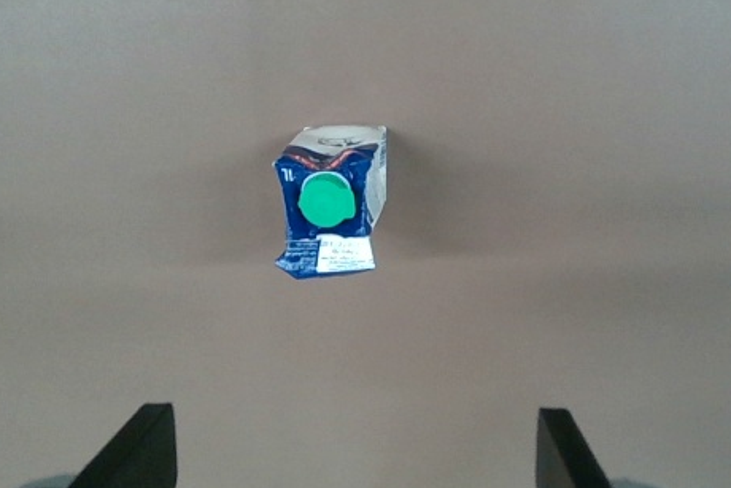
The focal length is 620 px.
Q: In the wrist camera, up or down from the end effector centerline, how far is the round green cap in m?
A: Up by 0.039 metres.
Q: How far does the round green cap sit to either side of the jaws in m?
A: Left by 0.033 metres.
Q: Find the distance between the round green cap and the camera. Give it in m.
A: 0.370 metres.
